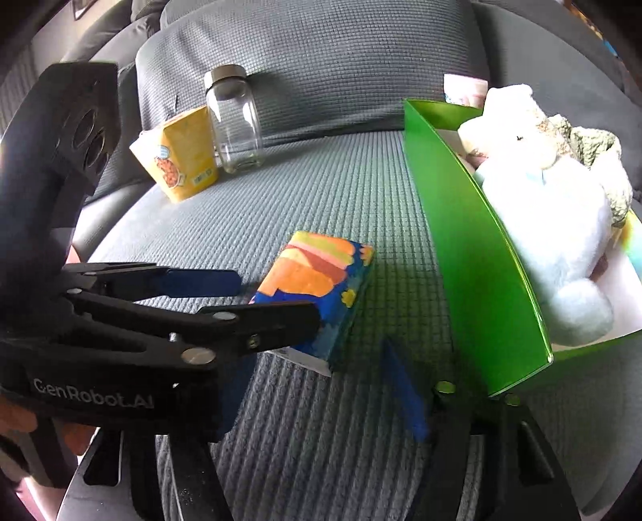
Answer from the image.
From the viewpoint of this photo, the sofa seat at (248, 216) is 9.2 in away.
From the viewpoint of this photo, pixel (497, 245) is 2.9 in away.
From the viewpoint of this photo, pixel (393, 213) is 7.9 in away.
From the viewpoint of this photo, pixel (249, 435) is 4.3 in away.
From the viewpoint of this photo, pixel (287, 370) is 5.1 in away.
